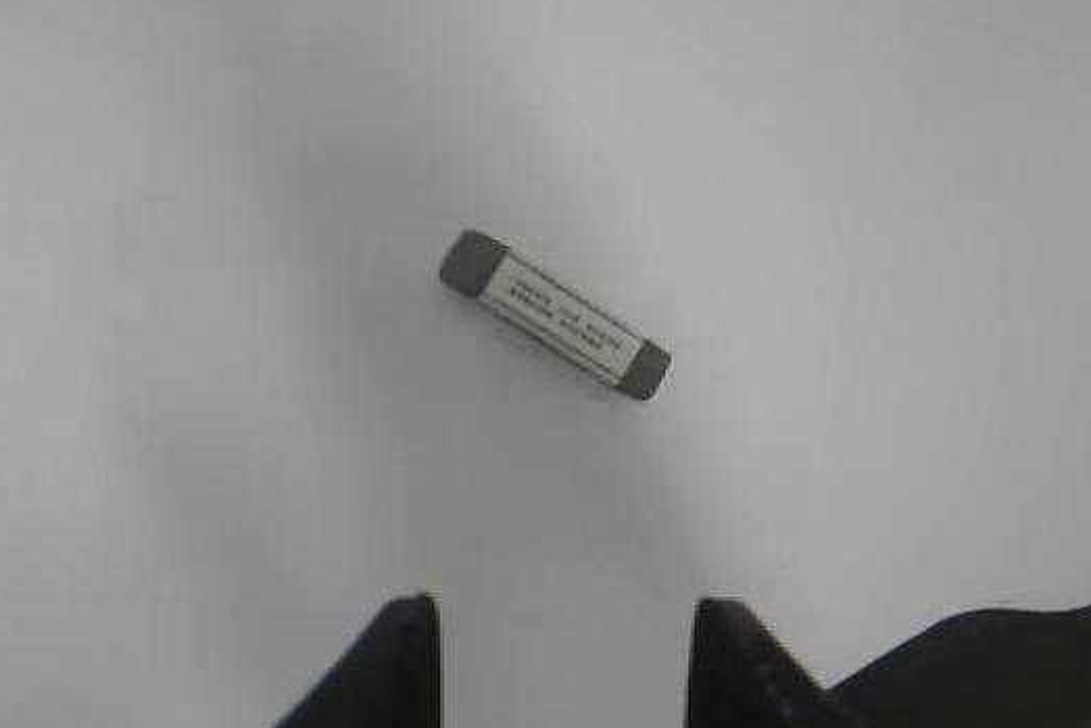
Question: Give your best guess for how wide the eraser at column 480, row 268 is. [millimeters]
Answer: Close to 16 millimeters.

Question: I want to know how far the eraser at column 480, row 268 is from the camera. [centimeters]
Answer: Its depth is about 26.5 centimeters.

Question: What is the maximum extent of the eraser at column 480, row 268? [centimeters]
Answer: close to 6.6 centimeters

